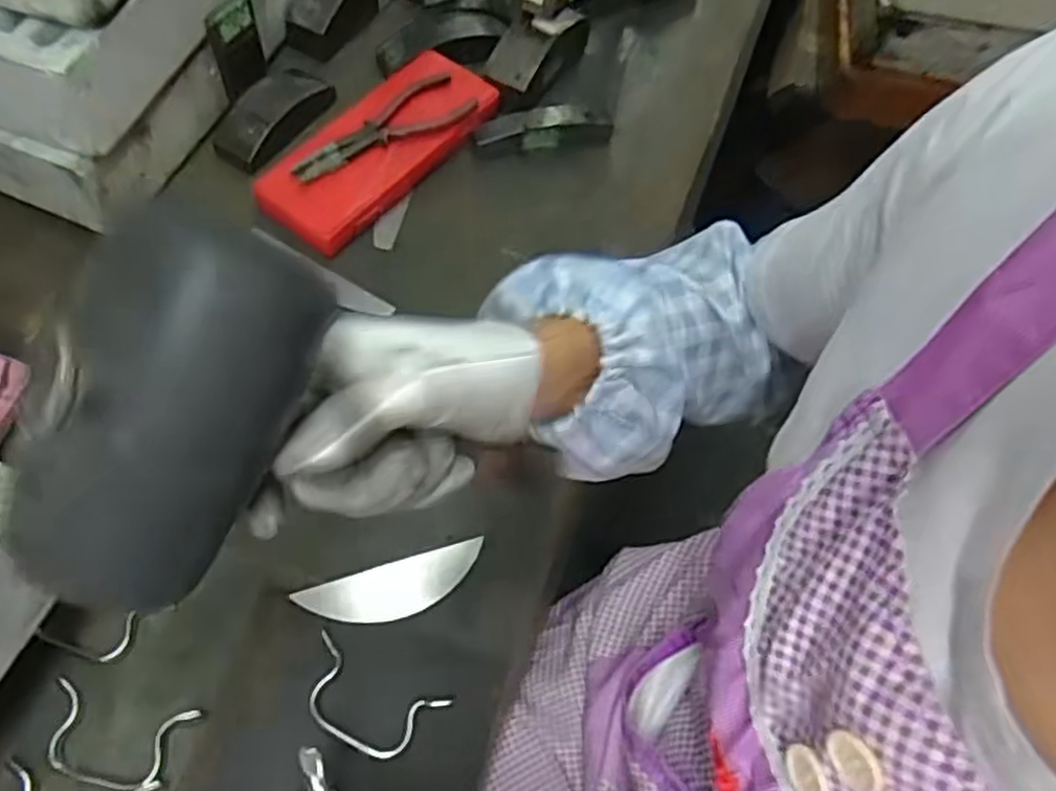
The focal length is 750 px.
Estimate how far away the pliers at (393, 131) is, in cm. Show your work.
Edges: (303, 183), (473, 99)
Real size parallel to the image plane ≈ 17.7 cm
Size in pixels = √((473 − 303)² + (183 − 99)²) = 190 px
Distance from the camera = focal length × real size / size in pixels = 750 × 17.7 / 190 = 69.9 cm
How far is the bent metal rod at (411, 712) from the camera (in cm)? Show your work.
Edges: (320, 635), (451, 706)
Real size parallel to the image plane ≈ 9.7 cm
Size in pixels = √((451 − 320)² + (706 − 635)²) = 149 px
Distance from the camera = focal length × real size / size in pixels = 750 × 9.7 / 149 = 48.8 cm
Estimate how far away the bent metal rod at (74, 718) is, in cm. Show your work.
Edges: (55, 681), (203, 718)
Real size parallel to the image plane ≈ 9.6 cm
Size in pixels = √((203 − 55)² + (718 − 681)²) = 153 px
Distance from the camera = focal length × real size / size in pixels = 750 × 9.6 / 153 = 47.1 cm
